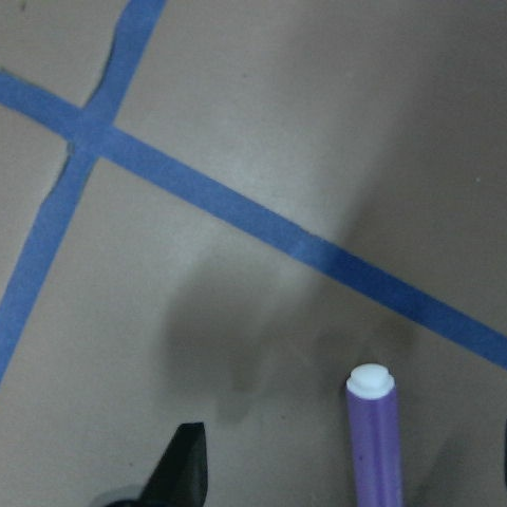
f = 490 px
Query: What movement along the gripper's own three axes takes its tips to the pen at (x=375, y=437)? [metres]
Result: Right 0.007 m; down 0.000 m; back 0.004 m
